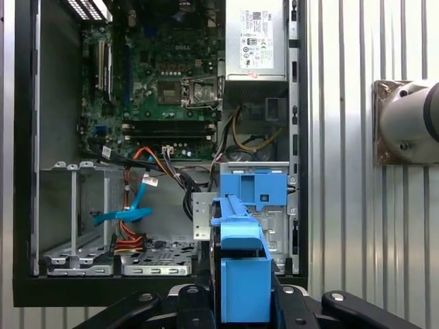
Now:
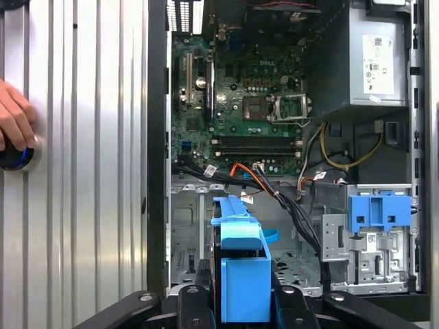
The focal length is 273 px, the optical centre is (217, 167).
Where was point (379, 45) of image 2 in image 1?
[258, 19]
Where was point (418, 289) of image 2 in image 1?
[295, 272]
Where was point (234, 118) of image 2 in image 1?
[148, 103]
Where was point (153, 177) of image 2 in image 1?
[20, 153]
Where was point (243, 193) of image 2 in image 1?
[145, 175]
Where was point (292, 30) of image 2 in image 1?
[187, 10]
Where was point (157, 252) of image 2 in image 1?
[23, 225]
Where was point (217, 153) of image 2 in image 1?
[127, 137]
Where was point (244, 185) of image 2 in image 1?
[147, 167]
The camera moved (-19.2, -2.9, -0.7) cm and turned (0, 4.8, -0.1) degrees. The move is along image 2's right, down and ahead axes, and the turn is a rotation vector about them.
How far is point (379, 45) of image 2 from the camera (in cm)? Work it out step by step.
Match in image 1: (258, 19)
Lens distortion: small
Without the rotation = (258, 19) rotated by (0, -4.8, 0.1) degrees = (235, 20)
Shift in x = 235 − 379 = -144 px
Pixels from centre = 235 − 217 = 18 px
Depth = (focal length × move right − pixels from centre × move ahead) / shift = (273 × (-19.2) − 18 × (-0.7)) / (-144) = (-5241.6 − (-12.6)) / (-144) = -5229 / (-144) = 36.3 cm
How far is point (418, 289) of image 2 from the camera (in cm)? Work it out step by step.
Match in image 1: (295, 272)
Lens distortion: small
Without the rotation = (295, 272) rotated by (0, -4.8, 0.1) degrees = (271, 270)
Shift in x = 271 − 418 = -147 px
Pixels from centre = 271 − 217 = 54 px
Depth = (focal length × move right − pixels from centre × move ahead) / shift = (273 × (-19.2) − 54 × (-0.7)) / (-147) = (-5241.6 − (-37.8)) / (-147) = -5203.8 / (-147) = 35.4 cm
